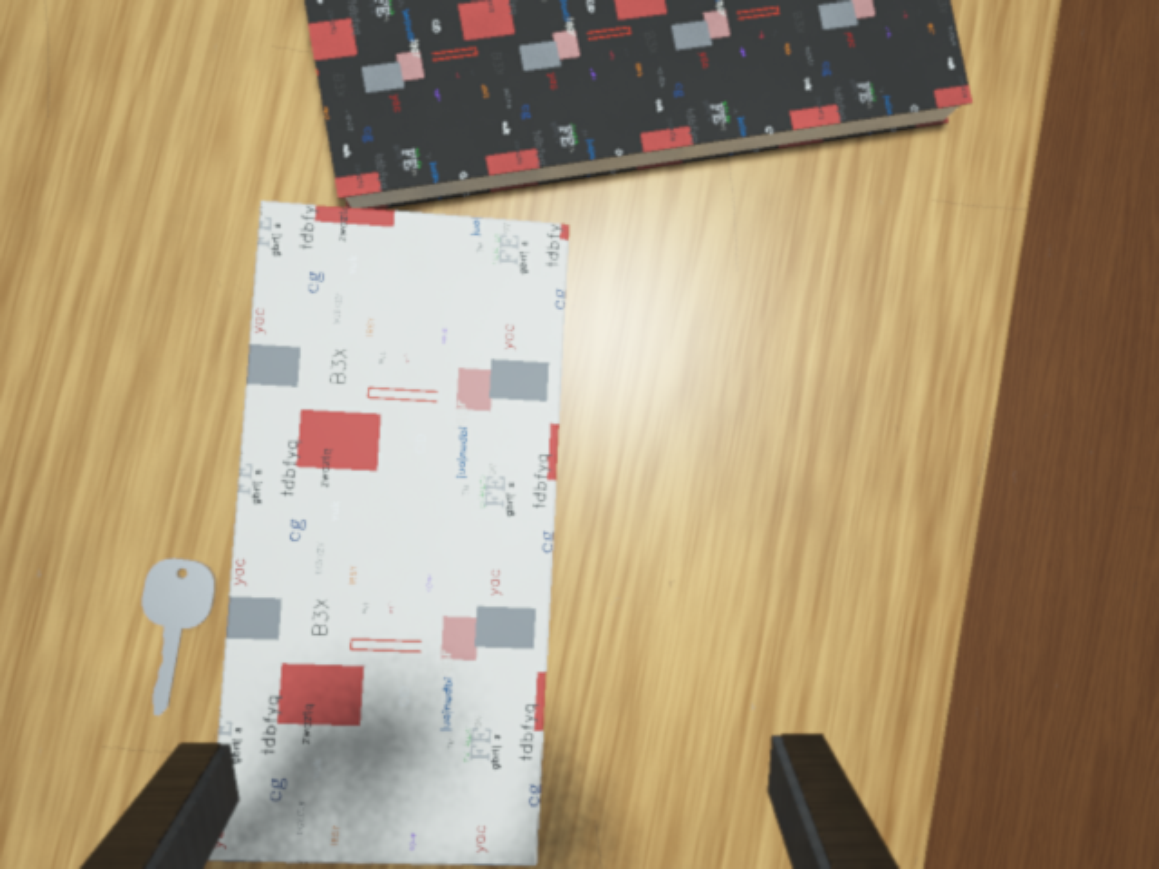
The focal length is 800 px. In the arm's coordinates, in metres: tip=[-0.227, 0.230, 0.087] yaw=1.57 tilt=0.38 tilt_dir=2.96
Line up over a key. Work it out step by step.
Key: at (176, 612)
Where the gripper would land: (510, 605)
Error right in the image ~ -0.122 m
Error up in the image ~ -0.006 m
Image right, in the arm's axes = (cos(yaw), sin(yaw)) = (cos(1.57), sin(1.57)) = (0.001, 1.000)
Image up, in the arm's axes = (-sin(yaw), cos(yaw)) = (-1.000, 0.001)
Move = error right * image right + error up * image up = -0.122 * (0.001, 1.000) + (-0.006) * (-1.000, 0.001) = (0.006, -0.122) m
New position = tip + move = (-0.227, 0.230) + (0.006, -0.122) = (-0.221, 0.108) m
Length of the move = sqrt(0.006**2 + (-0.122)**2) = 0.122 m
Already lined up (within 0.02 m)? 0.122 >= 0.02, so no
